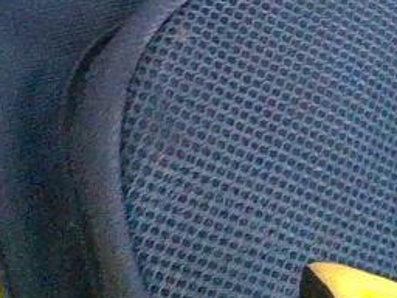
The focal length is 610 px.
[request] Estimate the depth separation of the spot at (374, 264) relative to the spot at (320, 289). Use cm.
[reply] Approx. 6.7 cm
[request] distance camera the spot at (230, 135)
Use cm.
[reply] Approx. 13.6 cm
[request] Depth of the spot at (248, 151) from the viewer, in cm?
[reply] Approx. 13.8 cm
